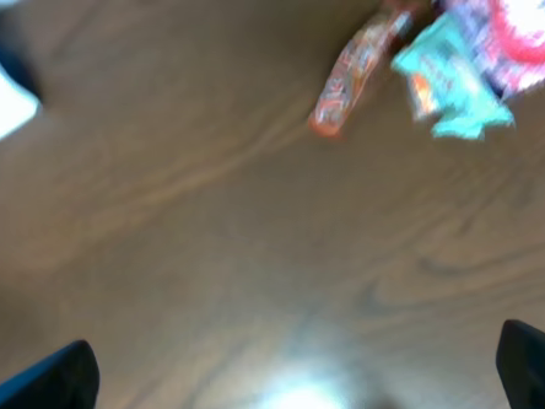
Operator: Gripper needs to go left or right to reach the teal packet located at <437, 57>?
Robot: right
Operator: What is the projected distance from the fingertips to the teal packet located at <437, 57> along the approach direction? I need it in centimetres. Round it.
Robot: 34
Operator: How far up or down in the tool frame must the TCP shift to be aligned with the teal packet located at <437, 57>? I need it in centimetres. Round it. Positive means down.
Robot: -5
